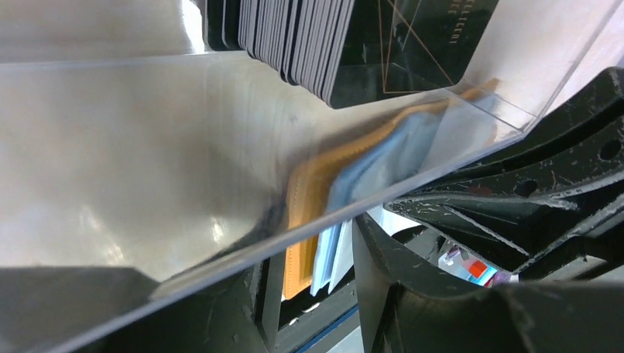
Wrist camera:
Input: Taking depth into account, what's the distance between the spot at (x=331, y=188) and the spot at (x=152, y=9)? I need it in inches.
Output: Approximately 4.0 inches.
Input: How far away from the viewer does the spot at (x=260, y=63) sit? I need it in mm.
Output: Approximately 99 millimetres.
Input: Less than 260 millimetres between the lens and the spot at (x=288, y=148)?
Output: Yep.
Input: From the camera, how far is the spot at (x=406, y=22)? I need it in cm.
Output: Approximately 6.8 centimetres.
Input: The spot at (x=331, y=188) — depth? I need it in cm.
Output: Approximately 15.4 centimetres.
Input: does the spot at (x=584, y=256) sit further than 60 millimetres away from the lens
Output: Yep.
